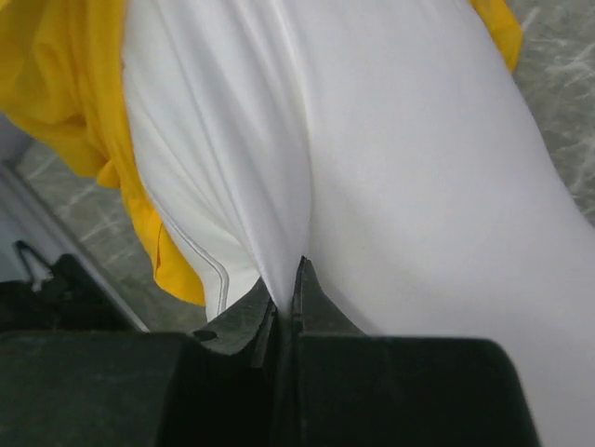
In this image, which is closer: point <336, 315> or point <124, 410>?
[1] point <124, 410>
[2] point <336, 315>
=> 1
Is point <524, 347> in front of point <257, 131>, as seen from the camera?
[1] Yes
[2] No
=> 2
Need depth of point <1, 121> from the camera.
[1] 12.0 centimetres
[2] 51.3 centimetres
[3] 19.5 centimetres
[4] 31.6 centimetres
=> 2
What distance separates point <400, 109> from the camera?
[1] 19.6 centimetres
[2] 12.2 centimetres
[3] 50.7 centimetres
[4] 31.6 centimetres
=> 1
What distance separates point <87, 267> from the camera?
[1] 48.9 centimetres
[2] 71.0 centimetres
=> 1
